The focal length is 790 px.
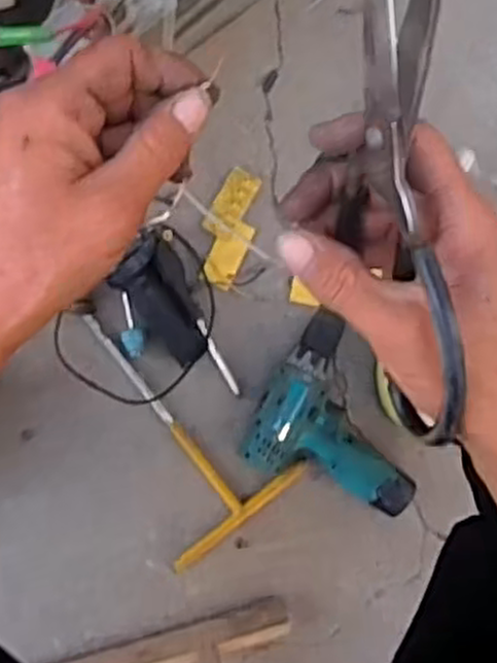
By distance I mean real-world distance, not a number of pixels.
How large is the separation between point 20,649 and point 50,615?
0.043 metres

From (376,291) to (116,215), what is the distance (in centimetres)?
10.3

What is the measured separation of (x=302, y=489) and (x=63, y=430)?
0.265m

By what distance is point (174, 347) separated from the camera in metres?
0.849

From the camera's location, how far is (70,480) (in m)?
0.859

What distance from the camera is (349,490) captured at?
2.853ft

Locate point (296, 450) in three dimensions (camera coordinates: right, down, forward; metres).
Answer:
(0.051, 0.122, 0.856)

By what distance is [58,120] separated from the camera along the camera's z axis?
11.22 inches

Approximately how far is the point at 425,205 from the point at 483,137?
2.257ft

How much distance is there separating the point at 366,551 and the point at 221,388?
0.244 meters

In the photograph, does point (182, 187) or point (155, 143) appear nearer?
point (155, 143)

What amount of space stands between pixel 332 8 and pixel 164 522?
1.987 feet

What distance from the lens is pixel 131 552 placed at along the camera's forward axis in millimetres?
869

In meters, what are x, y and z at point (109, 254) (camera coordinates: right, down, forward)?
(-0.053, -0.030, 0.298)

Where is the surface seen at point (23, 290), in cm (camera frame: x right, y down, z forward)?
(-8.4, -1.6, 29.5)

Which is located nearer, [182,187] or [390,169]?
[390,169]

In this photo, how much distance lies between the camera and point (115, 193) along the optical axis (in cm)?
29.0

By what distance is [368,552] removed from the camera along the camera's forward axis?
0.913 meters

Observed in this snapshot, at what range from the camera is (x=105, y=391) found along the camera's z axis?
0.857 m

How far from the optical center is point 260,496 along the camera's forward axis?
2.893 feet

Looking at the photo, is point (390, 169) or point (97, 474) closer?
point (390, 169)
